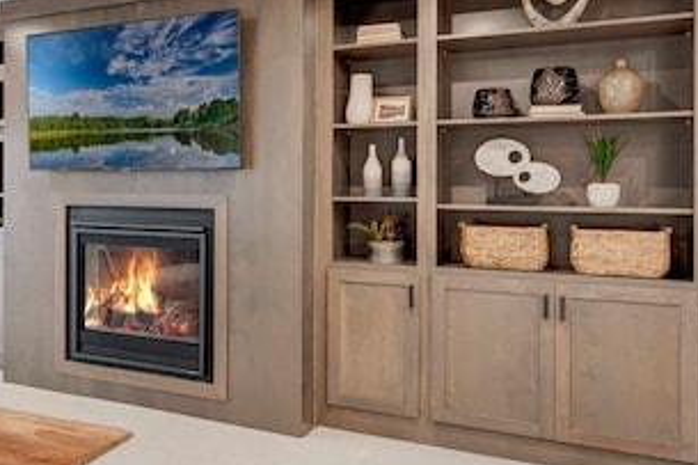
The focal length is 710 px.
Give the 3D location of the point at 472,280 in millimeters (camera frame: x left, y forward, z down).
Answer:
(-560, 3519, 217)

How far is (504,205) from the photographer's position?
3.60 meters

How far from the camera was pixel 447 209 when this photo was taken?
373 cm

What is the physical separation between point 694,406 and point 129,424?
2616 mm

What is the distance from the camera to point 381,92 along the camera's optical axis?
3927 millimetres

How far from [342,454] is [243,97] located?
1827 millimetres

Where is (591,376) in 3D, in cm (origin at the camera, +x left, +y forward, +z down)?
(-103, 338, 62)

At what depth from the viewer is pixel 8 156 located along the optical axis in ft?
13.8

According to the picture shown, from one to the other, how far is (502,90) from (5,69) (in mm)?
2948

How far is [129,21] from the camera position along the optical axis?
149 inches

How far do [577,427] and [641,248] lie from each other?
0.84m

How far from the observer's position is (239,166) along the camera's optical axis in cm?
361

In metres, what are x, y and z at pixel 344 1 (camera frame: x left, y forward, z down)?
(0.04, 3.85, -1.27)

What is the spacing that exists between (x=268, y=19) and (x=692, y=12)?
1.88 m

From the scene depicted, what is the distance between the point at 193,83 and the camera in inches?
143

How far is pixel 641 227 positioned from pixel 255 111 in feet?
6.41

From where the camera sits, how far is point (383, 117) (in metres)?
3.74

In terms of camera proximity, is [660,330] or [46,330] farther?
[46,330]

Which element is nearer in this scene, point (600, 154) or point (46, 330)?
point (600, 154)

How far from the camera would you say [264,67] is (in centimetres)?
358

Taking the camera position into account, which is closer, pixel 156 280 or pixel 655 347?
pixel 655 347
